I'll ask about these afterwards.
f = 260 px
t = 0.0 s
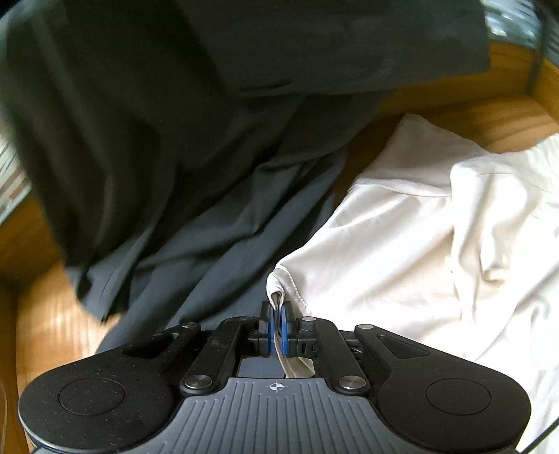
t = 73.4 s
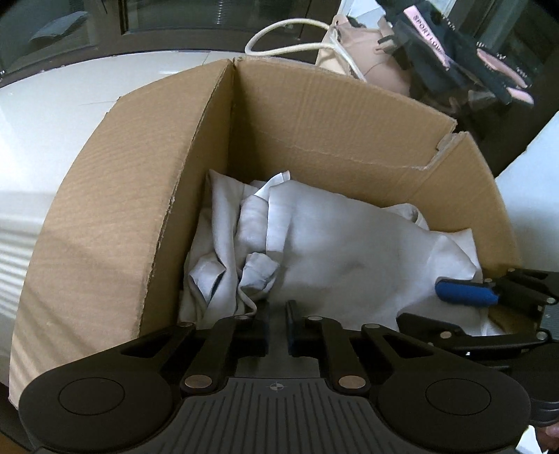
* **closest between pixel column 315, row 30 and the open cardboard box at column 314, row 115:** The open cardboard box at column 314, row 115.
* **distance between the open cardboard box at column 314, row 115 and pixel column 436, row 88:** 13.9 centimetres.
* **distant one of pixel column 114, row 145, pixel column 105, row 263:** Pixel column 114, row 145.
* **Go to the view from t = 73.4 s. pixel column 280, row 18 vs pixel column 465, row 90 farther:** Pixel column 280, row 18.
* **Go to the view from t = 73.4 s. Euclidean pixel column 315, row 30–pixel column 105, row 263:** 71.1 centimetres.
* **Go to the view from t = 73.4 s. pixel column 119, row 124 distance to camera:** 15.9 centimetres.
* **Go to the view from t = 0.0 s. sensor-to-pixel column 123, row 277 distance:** 20.2 centimetres.
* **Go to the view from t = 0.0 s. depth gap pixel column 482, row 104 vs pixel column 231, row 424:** 24.9 centimetres.
